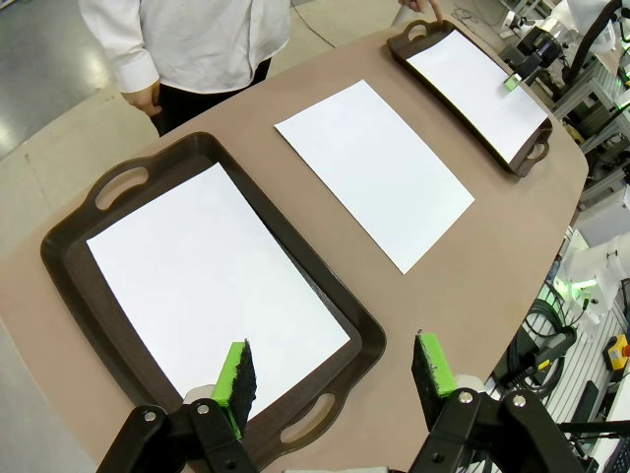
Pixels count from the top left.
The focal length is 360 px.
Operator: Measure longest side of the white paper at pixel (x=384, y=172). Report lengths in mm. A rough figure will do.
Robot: I make the white paper at pixel (x=384, y=172) about 295 mm.
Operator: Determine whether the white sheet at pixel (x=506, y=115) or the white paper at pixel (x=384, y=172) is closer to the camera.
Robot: It's the white paper.
